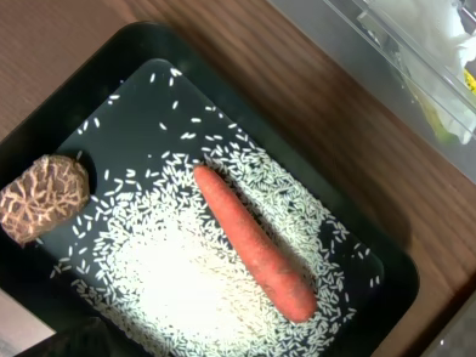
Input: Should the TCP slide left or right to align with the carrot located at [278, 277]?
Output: left
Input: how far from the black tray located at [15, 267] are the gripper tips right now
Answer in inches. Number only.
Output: 10.0
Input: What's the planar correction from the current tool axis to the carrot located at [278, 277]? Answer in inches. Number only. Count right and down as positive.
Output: [-0.4, 3.9]
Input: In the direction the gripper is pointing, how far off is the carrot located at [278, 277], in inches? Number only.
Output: 6.0
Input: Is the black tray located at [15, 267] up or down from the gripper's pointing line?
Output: down
